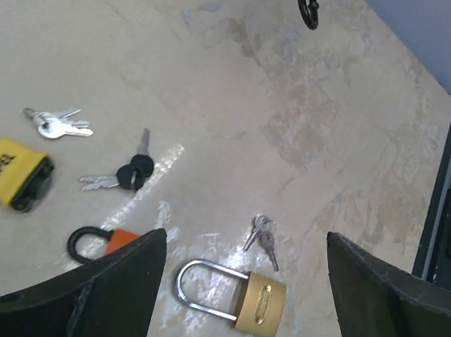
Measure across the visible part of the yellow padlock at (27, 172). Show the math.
Physical size: about 5.0 cm
Edges: (27, 147), (27, 211)
Size in the image = 211 - 147 = 64 px
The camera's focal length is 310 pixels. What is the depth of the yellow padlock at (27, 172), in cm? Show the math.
Depth = focal length * physical size / size in the image = 310 * 5.0 / 64 = 24.2 cm
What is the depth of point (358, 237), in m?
0.417
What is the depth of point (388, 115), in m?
0.517
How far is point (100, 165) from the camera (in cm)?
28.9
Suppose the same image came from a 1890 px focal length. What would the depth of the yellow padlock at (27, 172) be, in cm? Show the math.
Depth = focal length * physical size / size in the image = 1890 * 5.0 / 64 = 147.7 cm
